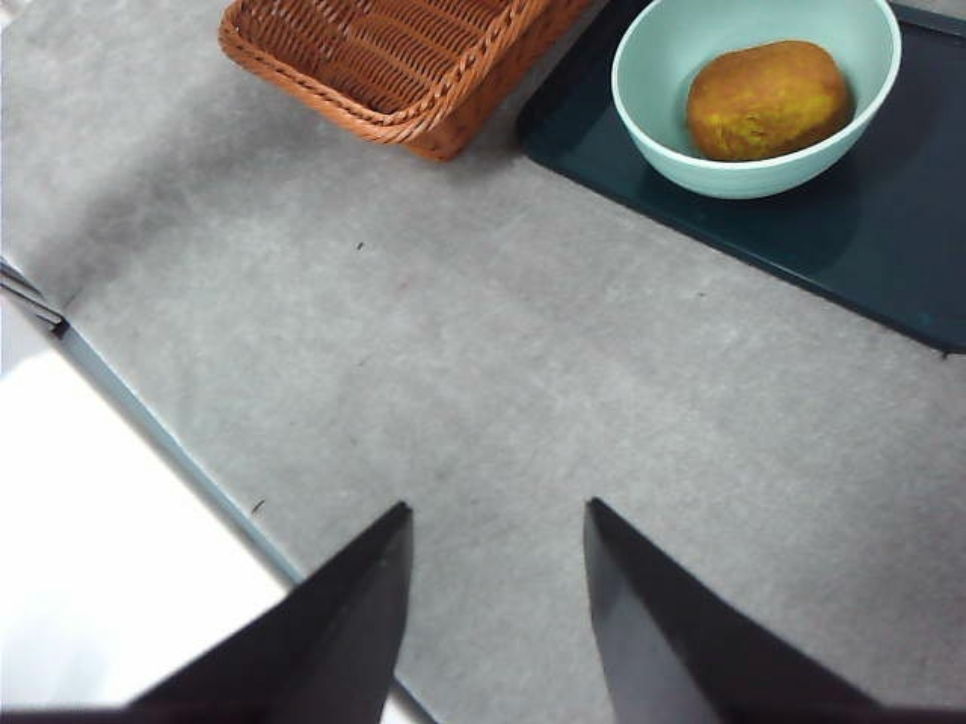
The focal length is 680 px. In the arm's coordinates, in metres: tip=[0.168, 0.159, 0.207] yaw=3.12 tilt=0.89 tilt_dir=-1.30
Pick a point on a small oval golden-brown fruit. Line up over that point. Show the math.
Small oval golden-brown fruit: at (766, 101)
Spot straight below the gripper: (643, 629)
Offset right in the picture ≈ 0.080 m
Offset up in the picture ≈ 0.210 m
Picture right, in the arm's axes = (cos(yaw), sin(yaw)) = (cos(3.12), sin(3.12)) = (-1.000, 0.022)
Picture up, in the arm's axes = (-sin(yaw), cos(yaw)) = (-0.022, -1.000)
Move = offset right × picture right + offset up × picture up = 0.080 × (-1.000, 0.022) + 0.210 × (-0.022, -1.000) = (-0.085, -0.208) m
New position = tip + move = (0.168, 0.159) + (-0.085, -0.208) = (0.083, -0.049) m
Length of the move = √((-0.085)² + (-0.208)²) = 0.225 m
Already lined up (within 0.02 m)? 0.225 ≥ 0.02, so no
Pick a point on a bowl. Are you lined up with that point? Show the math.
Bowl: at (675, 36)
Spot straight below the gripper: (643, 629)
Offset right in the picture ≈ 0.048 m
Offset up in the picture ≈ 0.272 m
Picture right, in the arm's axes = (cos(yaw), sin(yaw)) = (cos(3.12), sin(3.12)) = (-1.000, 0.022)
Picture up, in the arm's axes = (-sin(yaw), cos(yaw)) = (-0.022, -1.000)
Move = offset right × picture right + offset up × picture up = 0.048 × (-1.000, 0.022) + 0.272 × (-0.022, -1.000) = (-0.054, -0.271) m
New position = tip + move = (0.168, 0.159) + (-0.054, -0.271) = (0.114, -0.112) m
Length of the move = √((-0.054)² + (-0.271)²) = 0.276 m
Lined up (within 0.02 m)? 0.276 ≥ 0.02, so no
